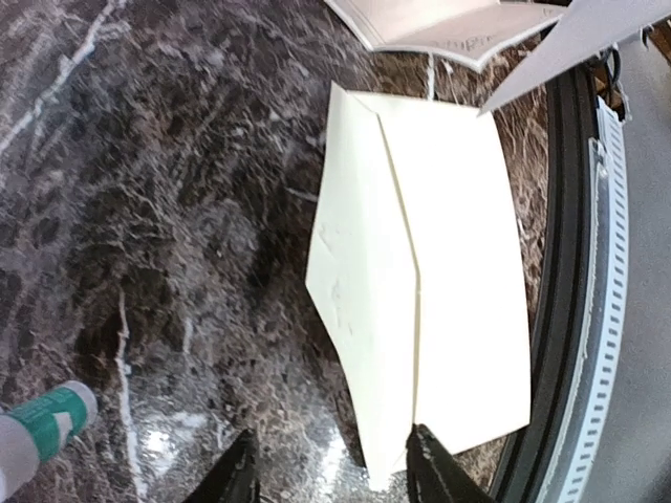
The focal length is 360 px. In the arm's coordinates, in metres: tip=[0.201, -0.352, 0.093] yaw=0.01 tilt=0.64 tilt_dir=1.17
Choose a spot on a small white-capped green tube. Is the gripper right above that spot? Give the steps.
Small white-capped green tube: pixel (38, 427)
Where the gripper would land: (288, 389)
Offset right in the picture ~ -0.100 m
Offset up in the picture ~ -0.006 m
Picture right, in the arm's axes = (cos(yaw), sin(yaw)) = (cos(0.01), sin(0.01)) = (1.000, 0.010)
Picture up, in the arm's axes = (-sin(yaw), cos(yaw)) = (-0.010, 1.000)
Move = offset right * picture right + offset up * picture up = -0.100 * (1.000, 0.010) + (-0.006) * (-0.010, 1.000) = (-0.100, -0.007) m
New position = tip + move = (0.201, -0.352) + (-0.100, -0.007) = (0.101, -0.359) m
Length of the move = sqrt((-0.100)**2 + (-0.007)**2) = 0.100 m
Lined up (within 0.02 m)? 0.100 >= 0.02, so no
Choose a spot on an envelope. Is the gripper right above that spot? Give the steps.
Envelope: pixel (415, 277)
Where the gripper would land: (288, 389)
Offset right in the picture ~ 0.070 m
Offset up in the picture ~ 0.055 m
Picture right, in the arm's axes = (cos(yaw), sin(yaw)) = (cos(0.01), sin(0.01)) = (1.000, 0.010)
Picture up, in the arm's axes = (-sin(yaw), cos(yaw)) = (-0.010, 1.000)
Move = offset right * picture right + offset up * picture up = 0.070 * (1.000, 0.010) + 0.055 * (-0.010, 1.000) = (0.069, 0.056) m
New position = tip + move = (0.201, -0.352) + (0.069, 0.056) = (0.270, -0.296) m
Length of the move = sqrt(0.069**2 + 0.056**2) = 0.089 m
Lined up (within 0.02 m)? 0.089 >= 0.02, so no
